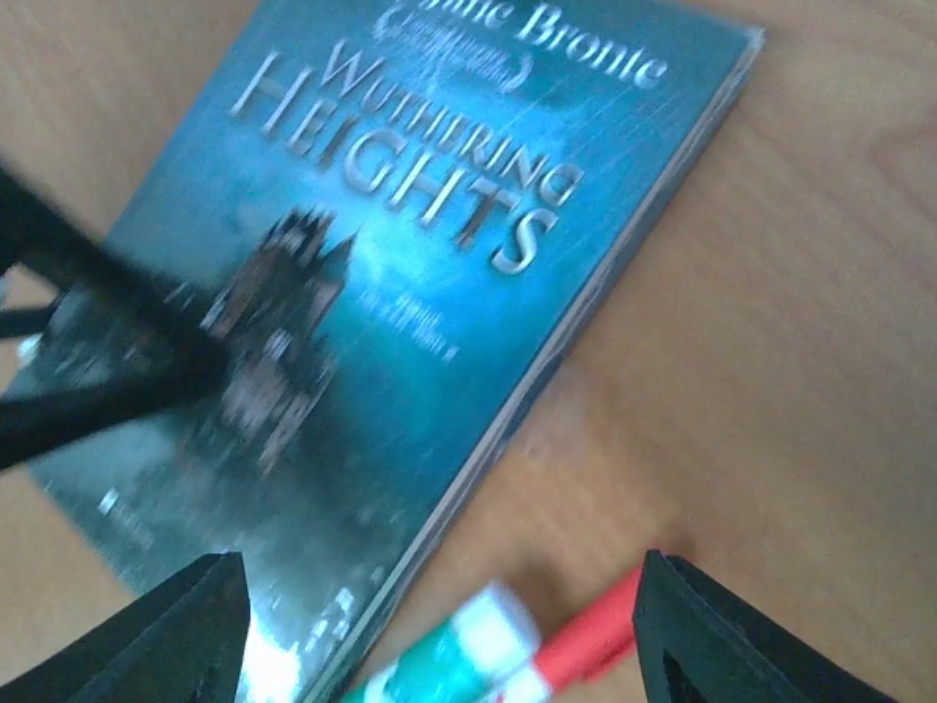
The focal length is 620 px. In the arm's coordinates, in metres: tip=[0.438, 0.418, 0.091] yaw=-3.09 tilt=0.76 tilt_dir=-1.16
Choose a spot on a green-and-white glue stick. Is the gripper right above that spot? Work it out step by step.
Green-and-white glue stick: pixel (433, 681)
Spot straight below the gripper: (531, 562)
Offset right in the picture ≈ -0.020 m
Offset up in the picture ≈ -0.027 m
Picture right, in the arm's axes = (cos(yaw), sin(yaw)) = (cos(-3.09), sin(-3.09)) = (-0.999, -0.052)
Picture up, in the arm's axes = (-sin(yaw), cos(yaw)) = (0.052, -0.999)
Move = offset right × picture right + offset up × picture up = -0.020 × (-0.999, -0.052) + (-0.027) × (0.052, -0.999) = (0.019, 0.028) m
Target = tip + move = (0.438, 0.418) + (0.019, 0.028) = (0.457, 0.446) m
Distance to move = √(0.019² + 0.028²) = 0.034 m
Lined up (within 0.02 m)? 0.034 ≥ 0.02, so no
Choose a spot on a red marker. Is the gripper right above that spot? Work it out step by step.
Red marker: pixel (603, 634)
Spot straight below the gripper: (531, 562)
Offset right in the picture ≈ 0.018 m
Offset up in the picture ≈ -0.016 m
Picture right, in the arm's axes = (cos(yaw), sin(yaw)) = (cos(-3.09), sin(-3.09)) = (-0.999, -0.052)
Picture up, in the arm's axes = (-sin(yaw), cos(yaw)) = (0.052, -0.999)
Move = offset right × picture right + offset up × picture up = 0.018 × (-0.999, -0.052) + (-0.016) × (0.052, -0.999) = (-0.019, 0.015) m
Target = tip + move = (0.438, 0.418) + (-0.019, 0.015) = (0.419, 0.433) m
Distance to move = √((-0.019)² + 0.015²) = 0.024 m
Lined up (within 0.02 m)? 0.024 ≥ 0.02, so no
